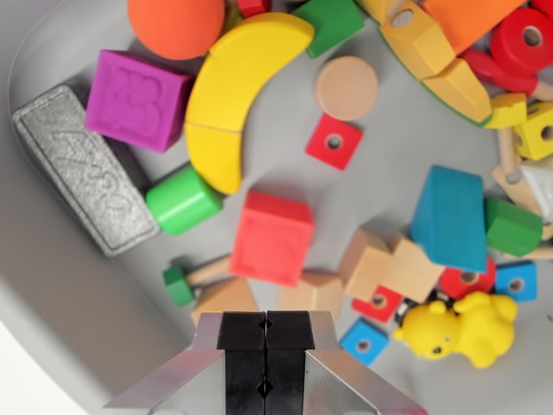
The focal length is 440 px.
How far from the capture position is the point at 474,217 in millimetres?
340

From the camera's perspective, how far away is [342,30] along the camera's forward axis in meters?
0.297

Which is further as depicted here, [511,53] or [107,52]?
[511,53]

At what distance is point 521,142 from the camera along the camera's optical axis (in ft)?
1.109

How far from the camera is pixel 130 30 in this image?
12.70 inches

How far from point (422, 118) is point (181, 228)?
0.675ft

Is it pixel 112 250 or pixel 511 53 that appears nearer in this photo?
pixel 511 53

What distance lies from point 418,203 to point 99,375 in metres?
0.269

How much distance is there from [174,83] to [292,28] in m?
0.083

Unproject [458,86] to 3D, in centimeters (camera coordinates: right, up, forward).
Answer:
(11.9, 8.3, 29.9)

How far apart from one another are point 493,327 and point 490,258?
2.21 inches

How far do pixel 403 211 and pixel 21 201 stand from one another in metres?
0.291

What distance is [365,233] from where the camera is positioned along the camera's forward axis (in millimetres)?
362

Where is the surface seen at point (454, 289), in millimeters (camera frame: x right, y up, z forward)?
(146, -69, 376)

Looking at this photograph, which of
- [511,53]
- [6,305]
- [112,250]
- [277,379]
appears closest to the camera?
[277,379]

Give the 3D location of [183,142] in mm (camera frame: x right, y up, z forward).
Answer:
(-79, 53, 348)

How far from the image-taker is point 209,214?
12.97 inches

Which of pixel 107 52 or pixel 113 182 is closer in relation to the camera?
pixel 107 52

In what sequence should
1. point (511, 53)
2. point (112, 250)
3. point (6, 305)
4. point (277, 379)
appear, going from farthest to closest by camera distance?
point (112, 250), point (511, 53), point (6, 305), point (277, 379)

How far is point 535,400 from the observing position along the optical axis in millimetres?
383

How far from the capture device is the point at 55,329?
0.279 meters

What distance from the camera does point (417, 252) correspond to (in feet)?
1.166

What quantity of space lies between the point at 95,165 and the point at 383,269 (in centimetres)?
22.9
